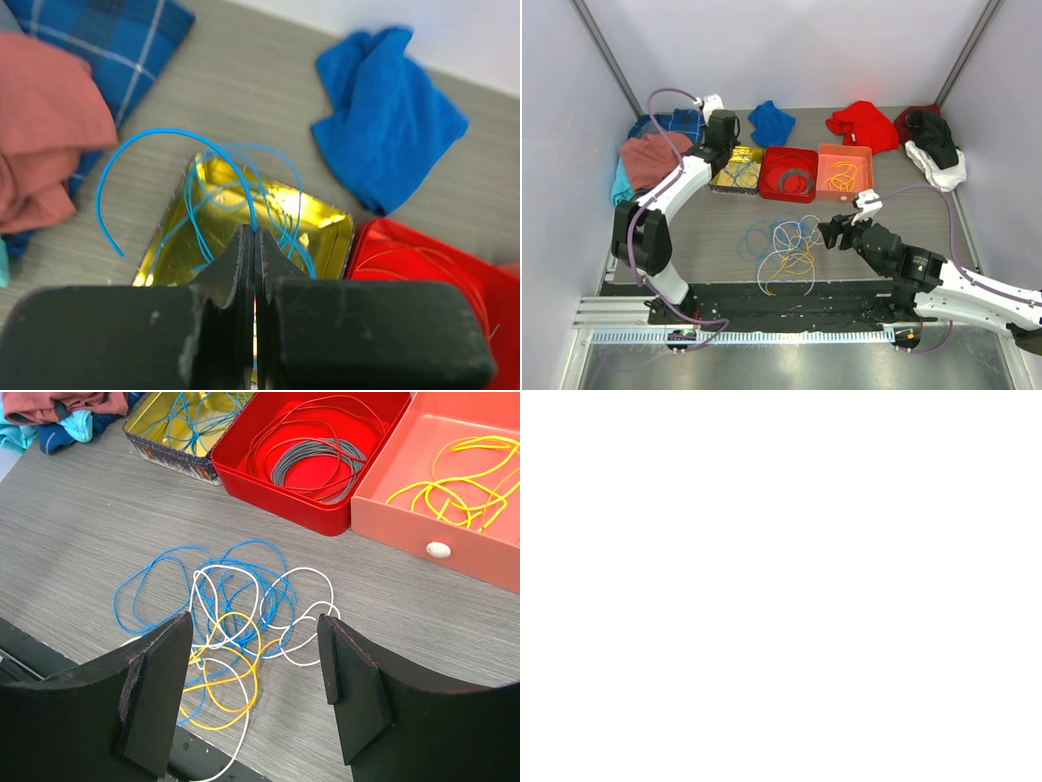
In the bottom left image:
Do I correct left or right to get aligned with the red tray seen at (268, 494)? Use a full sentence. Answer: For alignment with the red tray seen at (268, 494), the direction of travel is right.
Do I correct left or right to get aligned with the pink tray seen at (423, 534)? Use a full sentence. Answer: For alignment with the pink tray seen at (423, 534), the direction of travel is right.
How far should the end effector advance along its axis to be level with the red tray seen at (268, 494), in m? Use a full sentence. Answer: Moving straight along its axis, the tool tip reaches the level of the red tray seen at (268, 494) after 0.235m.
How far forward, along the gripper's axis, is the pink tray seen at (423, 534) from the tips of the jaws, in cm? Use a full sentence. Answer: In the pointing direction, the distance still to close between the jaws and the pink tray seen at (423, 534) is 15.2cm.
